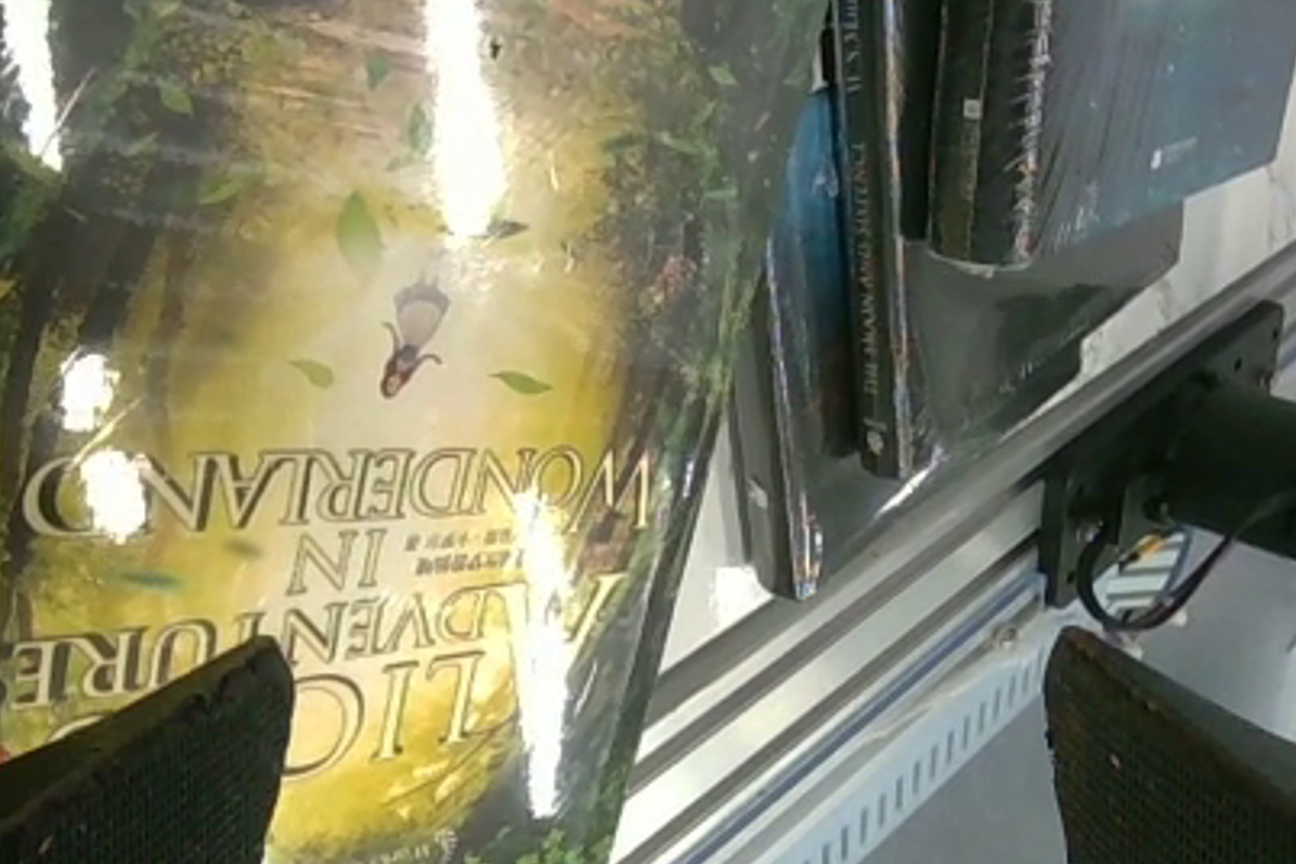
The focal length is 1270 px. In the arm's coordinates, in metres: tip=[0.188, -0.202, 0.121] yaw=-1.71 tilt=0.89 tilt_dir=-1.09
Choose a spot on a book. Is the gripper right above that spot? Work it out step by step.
Book: at (343, 91)
Going straight down, the gripper lands at: (359, 504)
Error right in the image ~ 0.003 m
Error up in the image ~ 0.060 m
Image right, in the arm's axes = (cos(yaw), sin(yaw)) = (cos(-1.71), sin(-1.71)) = (-0.139, -0.990)
Image up, in the arm's axes = (-sin(yaw), cos(yaw)) = (0.990, -0.139)
Move = error right * image right + error up * image up = 0.003 * (-0.139, -0.990) + 0.060 * (0.990, -0.139) = (0.059, -0.011) m
Goal = tip + move = (0.188, -0.202) + (0.059, -0.011) = (0.247, -0.213) m
Distance to move = sqrt(0.059**2 + (-0.011)**2) = 0.060 m
Lined up (within 0.02 m)? 0.060 >= 0.02, so no
